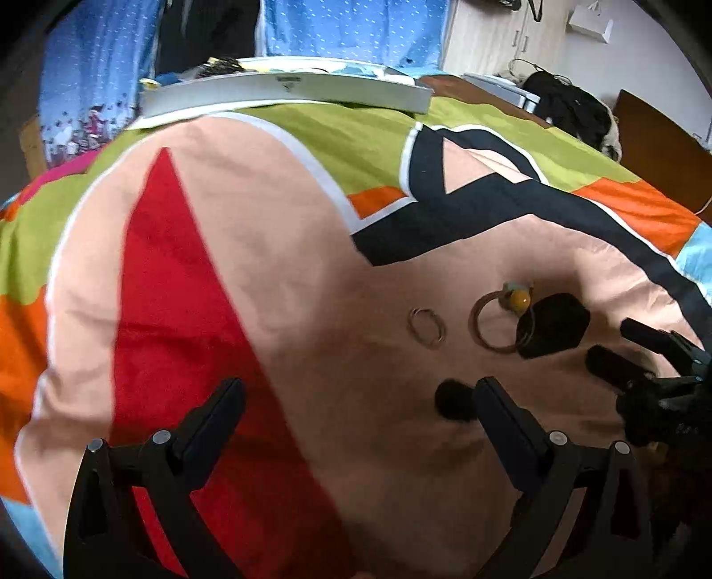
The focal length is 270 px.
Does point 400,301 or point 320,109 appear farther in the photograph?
point 320,109

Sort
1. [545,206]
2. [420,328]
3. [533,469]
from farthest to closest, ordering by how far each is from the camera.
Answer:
1. [545,206]
2. [420,328]
3. [533,469]

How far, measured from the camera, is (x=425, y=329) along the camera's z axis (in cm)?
17.6

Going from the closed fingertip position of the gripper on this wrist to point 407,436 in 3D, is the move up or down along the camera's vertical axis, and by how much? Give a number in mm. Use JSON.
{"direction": "down", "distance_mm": 30}

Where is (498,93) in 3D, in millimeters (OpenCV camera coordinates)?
(487, -715, 650)

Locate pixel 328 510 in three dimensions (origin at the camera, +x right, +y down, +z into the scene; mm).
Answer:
(-12, 83, 84)

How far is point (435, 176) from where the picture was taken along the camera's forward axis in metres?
0.220

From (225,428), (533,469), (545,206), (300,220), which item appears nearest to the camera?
(533,469)

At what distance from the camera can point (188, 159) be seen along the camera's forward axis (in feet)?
0.585

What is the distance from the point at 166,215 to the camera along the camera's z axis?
16.6 cm

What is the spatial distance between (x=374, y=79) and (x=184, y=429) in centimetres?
31.9

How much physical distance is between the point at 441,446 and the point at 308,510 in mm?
66

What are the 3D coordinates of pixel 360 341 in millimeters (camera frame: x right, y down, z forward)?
(2, 25, 164)

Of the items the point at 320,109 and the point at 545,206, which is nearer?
the point at 320,109

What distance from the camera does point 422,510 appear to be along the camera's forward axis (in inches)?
3.44

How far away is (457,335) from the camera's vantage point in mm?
181

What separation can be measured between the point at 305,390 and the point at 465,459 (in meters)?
0.090

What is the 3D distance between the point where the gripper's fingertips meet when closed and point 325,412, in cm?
2.8

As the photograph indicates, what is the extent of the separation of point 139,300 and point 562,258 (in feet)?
1.208

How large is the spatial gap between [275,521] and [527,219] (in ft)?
0.986

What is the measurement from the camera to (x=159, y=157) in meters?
0.170

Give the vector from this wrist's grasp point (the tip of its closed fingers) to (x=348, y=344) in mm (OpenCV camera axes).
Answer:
(-5, -8, 32)

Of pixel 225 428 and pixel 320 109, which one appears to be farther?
pixel 320 109

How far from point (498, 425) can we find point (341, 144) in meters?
0.232

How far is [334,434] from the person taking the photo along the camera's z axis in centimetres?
12.3

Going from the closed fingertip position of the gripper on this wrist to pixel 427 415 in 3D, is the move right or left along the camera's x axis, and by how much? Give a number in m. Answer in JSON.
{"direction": "right", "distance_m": 0.034}

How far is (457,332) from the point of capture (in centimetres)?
18.2
